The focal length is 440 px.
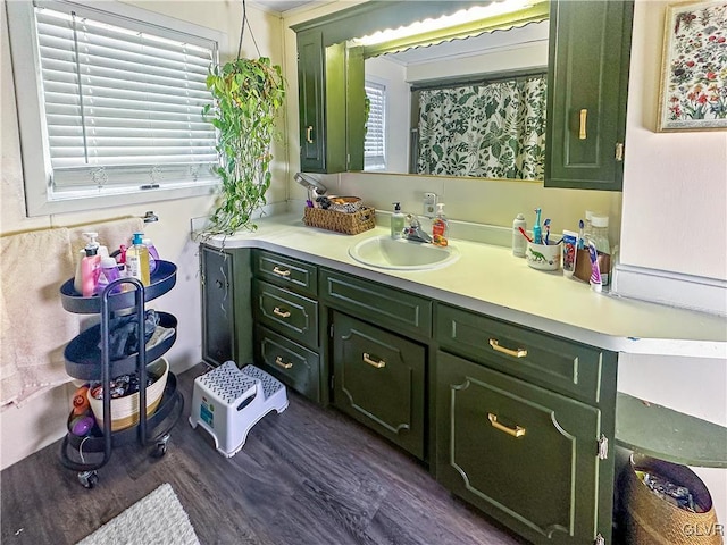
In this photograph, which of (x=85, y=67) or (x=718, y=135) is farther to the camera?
(x=85, y=67)

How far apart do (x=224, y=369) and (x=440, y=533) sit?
1.20 metres

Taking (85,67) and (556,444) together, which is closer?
(556,444)

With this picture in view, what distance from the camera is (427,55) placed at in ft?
6.82

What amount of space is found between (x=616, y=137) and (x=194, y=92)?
2.00 metres

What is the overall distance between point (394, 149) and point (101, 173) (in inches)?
55.2

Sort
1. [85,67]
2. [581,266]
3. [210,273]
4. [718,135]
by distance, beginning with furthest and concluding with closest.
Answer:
1. [210,273]
2. [85,67]
3. [581,266]
4. [718,135]

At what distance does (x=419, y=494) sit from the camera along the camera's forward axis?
1.70 meters

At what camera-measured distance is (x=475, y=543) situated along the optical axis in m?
1.49

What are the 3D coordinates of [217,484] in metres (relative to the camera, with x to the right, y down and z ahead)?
(-0.58, 0.85, 1.75)

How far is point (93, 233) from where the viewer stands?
5.94 ft

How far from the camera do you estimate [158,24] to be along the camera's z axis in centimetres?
209

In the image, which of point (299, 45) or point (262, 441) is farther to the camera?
point (299, 45)

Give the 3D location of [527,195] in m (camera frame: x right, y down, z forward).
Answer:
(0.70, -0.33, 1.88)

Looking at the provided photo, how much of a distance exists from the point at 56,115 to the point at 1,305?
80 centimetres

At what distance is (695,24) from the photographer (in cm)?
116

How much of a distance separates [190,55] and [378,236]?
136 cm

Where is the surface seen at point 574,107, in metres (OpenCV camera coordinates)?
(0.69, -0.54, 1.44)

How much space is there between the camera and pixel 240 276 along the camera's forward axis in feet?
7.45

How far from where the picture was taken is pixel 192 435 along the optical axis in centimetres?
204

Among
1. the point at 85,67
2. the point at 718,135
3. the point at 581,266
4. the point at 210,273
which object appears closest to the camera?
the point at 718,135

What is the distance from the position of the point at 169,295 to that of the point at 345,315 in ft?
3.51

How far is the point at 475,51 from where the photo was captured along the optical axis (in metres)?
1.93
